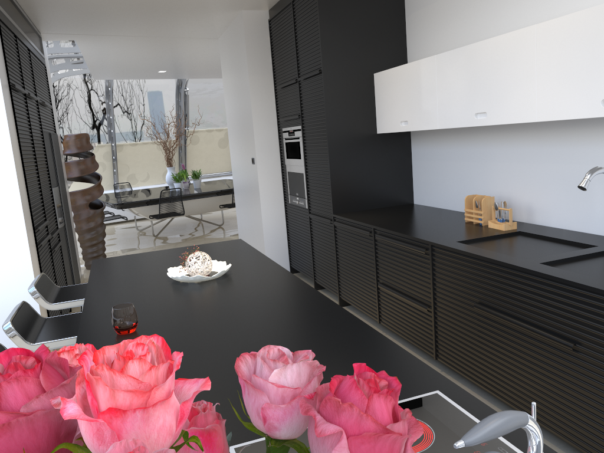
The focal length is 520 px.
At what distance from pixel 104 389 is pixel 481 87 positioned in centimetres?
340

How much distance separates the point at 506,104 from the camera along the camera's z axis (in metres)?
3.08

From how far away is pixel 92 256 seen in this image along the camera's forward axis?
7071 mm

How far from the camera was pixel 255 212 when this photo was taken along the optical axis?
6.11 metres

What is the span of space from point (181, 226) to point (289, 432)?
1030 cm

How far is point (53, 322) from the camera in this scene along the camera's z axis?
8.47 feet

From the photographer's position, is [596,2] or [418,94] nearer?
[596,2]

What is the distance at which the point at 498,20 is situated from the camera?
352 centimetres

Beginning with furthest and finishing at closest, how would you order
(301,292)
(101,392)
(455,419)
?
(301,292) → (455,419) → (101,392)

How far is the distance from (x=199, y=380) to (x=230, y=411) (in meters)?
1.17

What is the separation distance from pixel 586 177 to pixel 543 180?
780 millimetres

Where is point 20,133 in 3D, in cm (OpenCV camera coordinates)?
(-212, -71, 395)

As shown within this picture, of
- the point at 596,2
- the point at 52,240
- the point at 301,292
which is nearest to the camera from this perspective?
the point at 301,292

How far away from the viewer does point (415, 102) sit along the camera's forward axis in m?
3.98

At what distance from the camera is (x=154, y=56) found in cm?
781

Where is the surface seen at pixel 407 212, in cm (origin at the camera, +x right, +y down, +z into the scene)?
(89, -12, 437)

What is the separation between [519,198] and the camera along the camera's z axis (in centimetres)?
356

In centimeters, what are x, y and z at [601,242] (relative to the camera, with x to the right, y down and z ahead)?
(161, 9, 280)

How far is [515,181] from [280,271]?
6.08 ft

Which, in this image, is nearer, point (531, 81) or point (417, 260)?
point (531, 81)

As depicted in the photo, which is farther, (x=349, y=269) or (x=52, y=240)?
(x=52, y=240)

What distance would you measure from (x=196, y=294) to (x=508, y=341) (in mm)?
1571

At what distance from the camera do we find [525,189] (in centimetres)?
349
